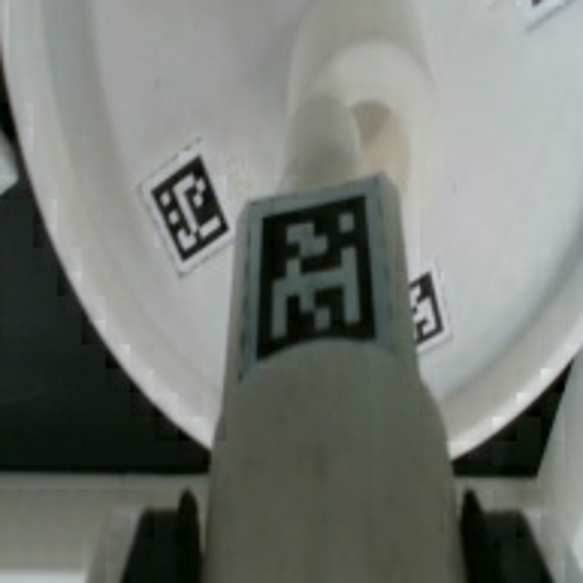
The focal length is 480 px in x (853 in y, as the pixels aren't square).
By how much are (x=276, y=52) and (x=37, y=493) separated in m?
0.171

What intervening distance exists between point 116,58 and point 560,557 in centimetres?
14.3

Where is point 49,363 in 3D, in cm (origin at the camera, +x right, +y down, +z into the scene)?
(-10.4, 1.8, 21.0)

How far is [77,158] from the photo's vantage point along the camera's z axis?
6.33 inches

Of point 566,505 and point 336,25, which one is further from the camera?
point 566,505

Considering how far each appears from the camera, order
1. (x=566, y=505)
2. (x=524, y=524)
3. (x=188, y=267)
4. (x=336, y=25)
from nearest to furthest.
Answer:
(x=524, y=524) → (x=336, y=25) → (x=188, y=267) → (x=566, y=505)

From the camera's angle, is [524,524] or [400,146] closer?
[524,524]

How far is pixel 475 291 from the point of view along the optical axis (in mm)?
193

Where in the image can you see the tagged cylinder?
[324, 276]

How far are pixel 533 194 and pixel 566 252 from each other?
2.4cm

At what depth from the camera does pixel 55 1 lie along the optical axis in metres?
0.145

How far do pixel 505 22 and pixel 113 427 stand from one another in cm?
18.8

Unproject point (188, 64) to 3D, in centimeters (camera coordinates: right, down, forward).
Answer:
(-3.3, -4.1, 15.6)

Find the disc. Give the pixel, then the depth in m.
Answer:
[143, 110], 0.162 m

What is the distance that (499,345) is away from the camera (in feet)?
0.671

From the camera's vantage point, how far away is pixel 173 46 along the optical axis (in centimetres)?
15.4

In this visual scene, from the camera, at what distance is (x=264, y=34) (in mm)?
152

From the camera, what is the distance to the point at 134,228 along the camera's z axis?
0.179 meters

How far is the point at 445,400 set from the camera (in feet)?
0.714
